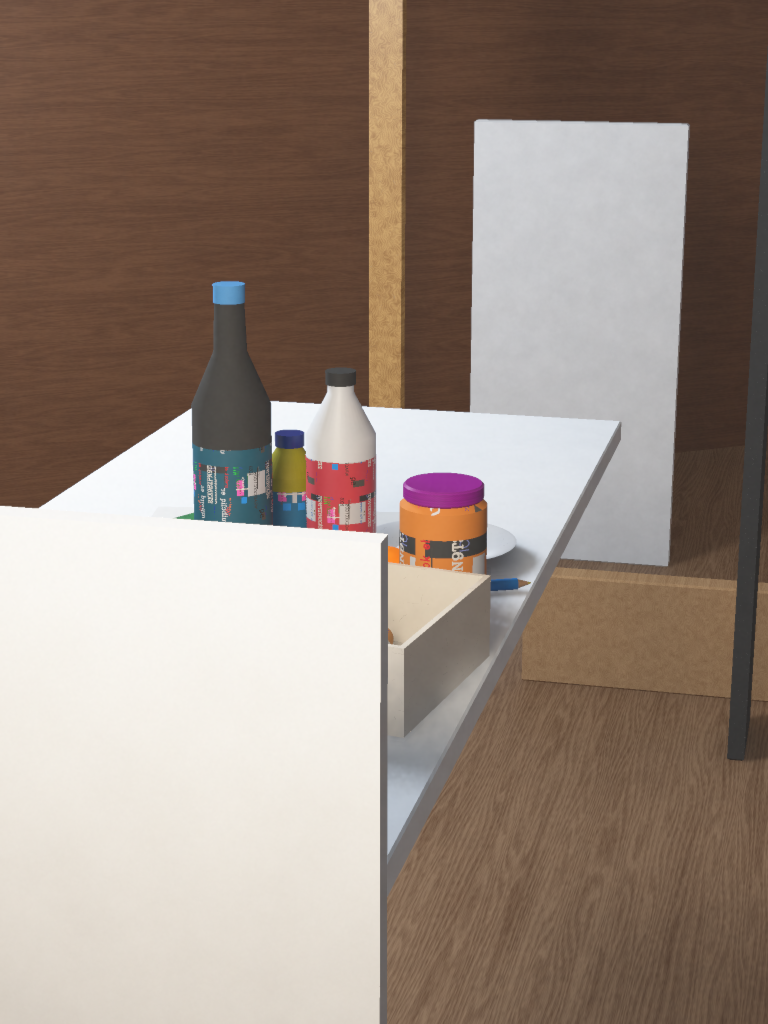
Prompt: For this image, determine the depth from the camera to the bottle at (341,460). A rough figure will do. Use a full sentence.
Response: In this image, the depth of the bottle at (341,460) is roughly 1.8 meters.

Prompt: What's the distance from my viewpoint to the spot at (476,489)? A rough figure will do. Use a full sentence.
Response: Relative to the camera, the spot at (476,489) sits at a depth of 1.7 meters.

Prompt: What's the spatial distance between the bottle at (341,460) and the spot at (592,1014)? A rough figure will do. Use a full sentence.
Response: The distance from the bottle at (341,460) to the spot at (592,1014) is 1.1 meters.

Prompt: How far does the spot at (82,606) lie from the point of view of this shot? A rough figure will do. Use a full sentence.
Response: The camera's distance to the spot at (82,606) comes out to 1.2 meters.

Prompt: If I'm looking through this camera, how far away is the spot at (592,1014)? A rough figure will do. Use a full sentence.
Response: From the lens, the spot at (592,1014) is about 2.6 meters away.

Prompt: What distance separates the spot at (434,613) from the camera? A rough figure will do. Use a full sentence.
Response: The spot at (434,613) has a depth from the camera of 1.7 meters.

